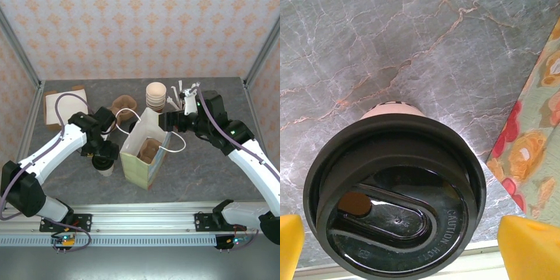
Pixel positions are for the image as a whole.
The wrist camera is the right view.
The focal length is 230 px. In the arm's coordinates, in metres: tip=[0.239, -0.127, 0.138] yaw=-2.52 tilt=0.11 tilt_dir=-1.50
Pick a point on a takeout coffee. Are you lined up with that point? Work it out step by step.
Takeout coffee: pixel (395, 204)
Spot straight below the gripper: (399, 212)
Error right in the image ~ -0.001 m
Error up in the image ~ 0.006 m
Image right, in the arm's axes = (cos(yaw), sin(yaw)) = (cos(-2.52), sin(-2.52)) = (-0.813, -0.582)
Image up, in the arm's axes = (-sin(yaw), cos(yaw)) = (0.582, -0.813)
Move = error right * image right + error up * image up = -0.001 * (-0.813, -0.582) + 0.006 * (0.582, -0.813) = (0.004, -0.004) m
Goal = tip + move = (0.239, -0.127) + (0.004, -0.004) = (0.243, -0.131) m
Length of the move = sqrt(0.004**2 + (-0.004)**2) = 0.006 m
Lined up (within 0.02 m)? 0.006 < 0.02, so yes
